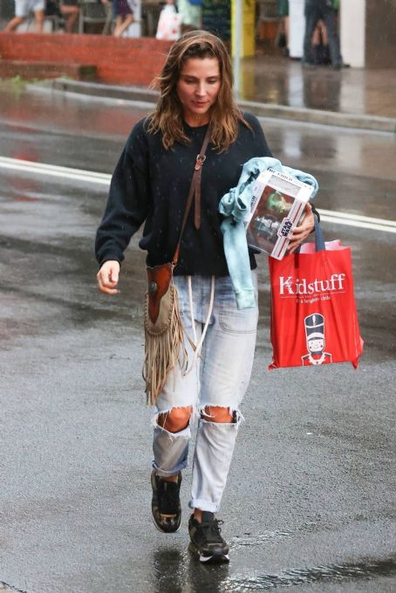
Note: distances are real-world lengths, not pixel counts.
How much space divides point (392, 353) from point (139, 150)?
130 inches

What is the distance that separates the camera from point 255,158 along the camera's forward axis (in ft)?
15.5

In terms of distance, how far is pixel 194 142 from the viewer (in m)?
4.69

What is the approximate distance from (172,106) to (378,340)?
354cm

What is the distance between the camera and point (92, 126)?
691 inches

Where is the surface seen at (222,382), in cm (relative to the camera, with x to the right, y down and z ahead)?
(9, 31, 476)

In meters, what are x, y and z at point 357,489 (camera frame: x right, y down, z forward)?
(0.66, 0.80, 5.48)

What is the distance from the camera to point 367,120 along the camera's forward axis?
18.0m

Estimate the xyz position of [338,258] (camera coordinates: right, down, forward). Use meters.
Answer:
(0.52, -0.14, 4.90)

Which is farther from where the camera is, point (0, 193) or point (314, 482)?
point (0, 193)

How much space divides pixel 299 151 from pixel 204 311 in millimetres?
11079

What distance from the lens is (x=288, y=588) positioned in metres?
4.53

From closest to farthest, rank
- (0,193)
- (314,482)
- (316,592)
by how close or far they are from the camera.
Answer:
1. (316,592)
2. (314,482)
3. (0,193)

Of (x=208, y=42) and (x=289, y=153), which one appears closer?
(x=208, y=42)

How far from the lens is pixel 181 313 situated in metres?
4.77

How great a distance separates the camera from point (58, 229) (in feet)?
35.9

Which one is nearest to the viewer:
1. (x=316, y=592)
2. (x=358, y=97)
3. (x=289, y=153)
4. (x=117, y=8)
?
(x=316, y=592)

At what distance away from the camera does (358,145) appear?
1645 cm

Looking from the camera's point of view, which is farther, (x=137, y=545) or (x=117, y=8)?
(x=117, y=8)

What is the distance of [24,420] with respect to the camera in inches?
251

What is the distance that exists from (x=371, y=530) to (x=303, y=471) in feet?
2.24

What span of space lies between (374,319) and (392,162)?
23.3ft

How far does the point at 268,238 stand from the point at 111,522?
129cm
